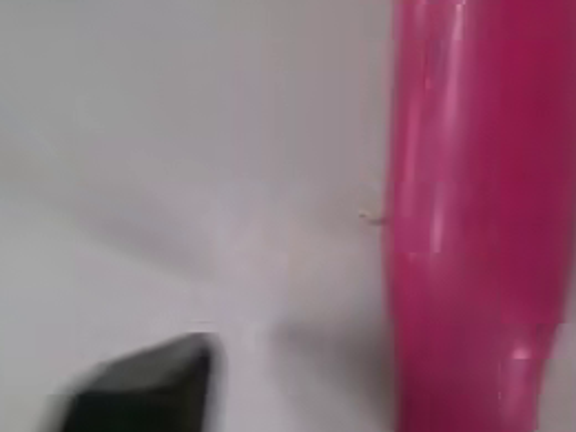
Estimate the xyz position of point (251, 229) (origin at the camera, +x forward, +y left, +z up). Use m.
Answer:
(0.104, 0.004, -0.002)

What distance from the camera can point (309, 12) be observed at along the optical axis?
0.10 m

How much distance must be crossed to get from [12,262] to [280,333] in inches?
1.40

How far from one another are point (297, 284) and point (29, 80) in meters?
0.04

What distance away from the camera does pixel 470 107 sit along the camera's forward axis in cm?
9.0

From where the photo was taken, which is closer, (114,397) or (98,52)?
(114,397)

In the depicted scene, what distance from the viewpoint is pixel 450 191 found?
0.09 m

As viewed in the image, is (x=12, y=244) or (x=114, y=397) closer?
(x=114, y=397)

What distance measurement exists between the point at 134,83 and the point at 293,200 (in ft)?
0.08

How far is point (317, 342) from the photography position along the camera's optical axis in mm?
102

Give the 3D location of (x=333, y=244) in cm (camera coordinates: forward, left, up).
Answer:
(10.1, -0.5, -0.3)

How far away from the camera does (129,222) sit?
0.11 metres

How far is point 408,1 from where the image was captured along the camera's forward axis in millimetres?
92

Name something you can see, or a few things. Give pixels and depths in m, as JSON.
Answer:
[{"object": "pink screwdriver", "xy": [504, 89], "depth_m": 0.089}]

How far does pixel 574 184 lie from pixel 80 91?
59 mm

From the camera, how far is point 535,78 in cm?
9.0

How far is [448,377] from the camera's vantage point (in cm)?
9.5
